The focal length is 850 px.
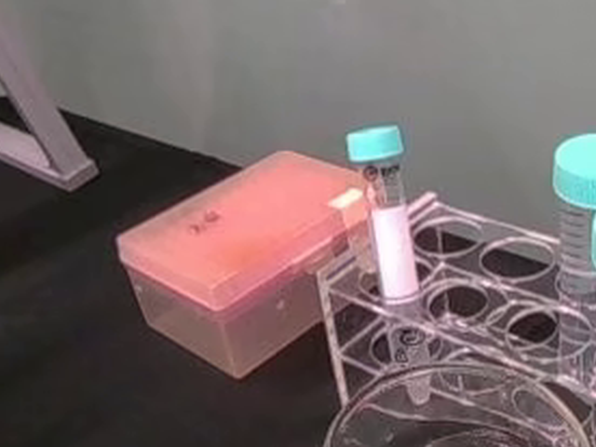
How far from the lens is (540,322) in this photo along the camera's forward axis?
0.384 m

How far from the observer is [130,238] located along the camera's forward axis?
0.442 meters

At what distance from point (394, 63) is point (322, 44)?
99 mm

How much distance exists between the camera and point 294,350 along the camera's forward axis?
16.59 inches

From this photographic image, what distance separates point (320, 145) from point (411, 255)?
0.660 meters

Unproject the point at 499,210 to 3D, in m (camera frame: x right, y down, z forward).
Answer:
(0.203, -0.013, 0.838)

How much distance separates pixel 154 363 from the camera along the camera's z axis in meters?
0.437

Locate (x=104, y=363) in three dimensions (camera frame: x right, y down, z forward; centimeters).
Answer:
(-9.6, 7.0, 44.5)

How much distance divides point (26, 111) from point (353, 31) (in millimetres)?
375

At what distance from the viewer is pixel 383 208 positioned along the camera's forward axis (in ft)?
1.106

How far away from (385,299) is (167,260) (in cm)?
12.4

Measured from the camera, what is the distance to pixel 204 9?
1.025 meters

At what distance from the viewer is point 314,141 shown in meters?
0.998

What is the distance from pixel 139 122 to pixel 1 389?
34.03 inches

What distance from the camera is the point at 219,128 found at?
3.708ft

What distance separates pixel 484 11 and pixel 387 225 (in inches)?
17.96

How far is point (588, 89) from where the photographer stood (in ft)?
2.278

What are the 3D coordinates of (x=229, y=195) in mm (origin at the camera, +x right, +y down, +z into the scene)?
(-35, -15, 461)
